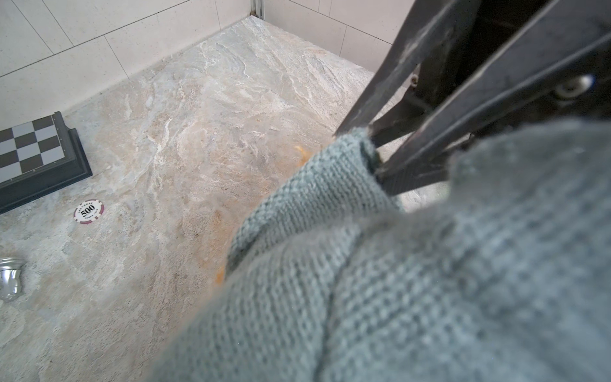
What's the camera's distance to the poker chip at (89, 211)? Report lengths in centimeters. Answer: about 32.3 cm
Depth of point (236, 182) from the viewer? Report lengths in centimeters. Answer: about 38.9 cm
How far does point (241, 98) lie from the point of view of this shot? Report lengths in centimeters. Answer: about 50.8 cm
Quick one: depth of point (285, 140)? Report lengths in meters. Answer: about 0.458 m
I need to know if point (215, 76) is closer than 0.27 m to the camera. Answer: no
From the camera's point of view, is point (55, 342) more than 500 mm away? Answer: no
